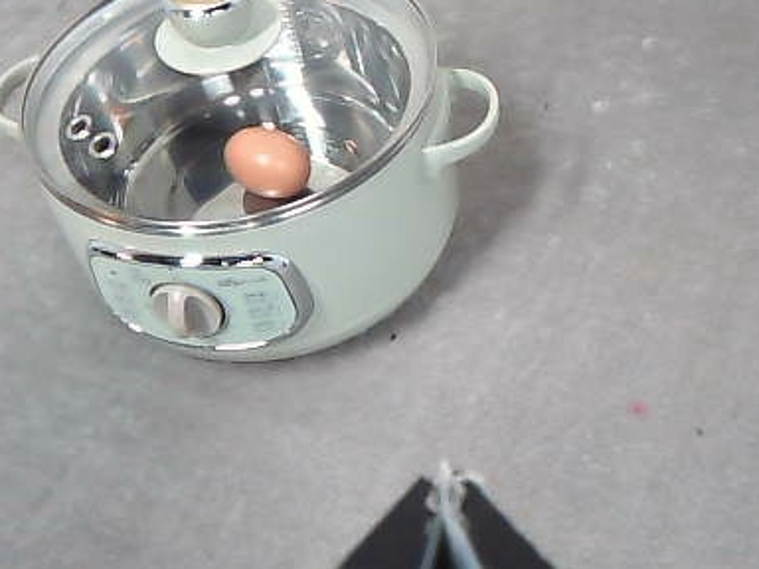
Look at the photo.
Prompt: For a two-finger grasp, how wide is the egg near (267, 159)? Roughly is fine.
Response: About 5 centimetres.

